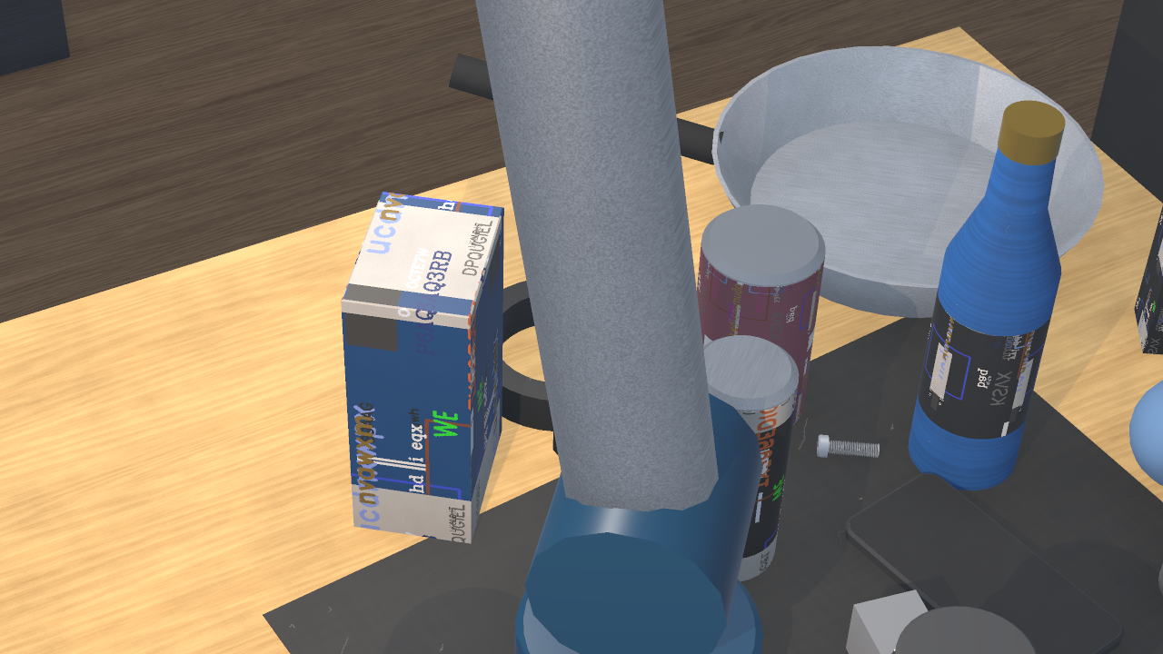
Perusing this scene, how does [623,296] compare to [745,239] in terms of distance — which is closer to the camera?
[623,296]

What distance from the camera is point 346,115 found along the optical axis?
2586 mm

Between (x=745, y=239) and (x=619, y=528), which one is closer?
(x=619, y=528)

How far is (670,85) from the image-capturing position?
0.839 m

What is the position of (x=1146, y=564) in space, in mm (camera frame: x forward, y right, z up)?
(1142, 300, -126)

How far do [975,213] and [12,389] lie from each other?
0.543 metres

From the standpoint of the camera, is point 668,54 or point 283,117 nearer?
point 668,54

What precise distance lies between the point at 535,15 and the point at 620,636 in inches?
12.82

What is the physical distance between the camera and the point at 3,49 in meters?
2.596

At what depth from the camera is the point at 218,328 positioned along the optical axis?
1.255m

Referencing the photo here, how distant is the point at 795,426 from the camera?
3.969 feet

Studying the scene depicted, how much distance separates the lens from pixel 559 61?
0.798m

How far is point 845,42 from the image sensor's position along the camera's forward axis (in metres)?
2.734

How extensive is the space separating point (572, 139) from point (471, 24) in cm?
194.7

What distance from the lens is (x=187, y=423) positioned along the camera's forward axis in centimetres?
119.6

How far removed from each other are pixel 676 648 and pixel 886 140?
0.522 m

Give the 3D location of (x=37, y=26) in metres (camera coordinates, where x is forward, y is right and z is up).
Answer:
(2.600, -0.658, 0.363)
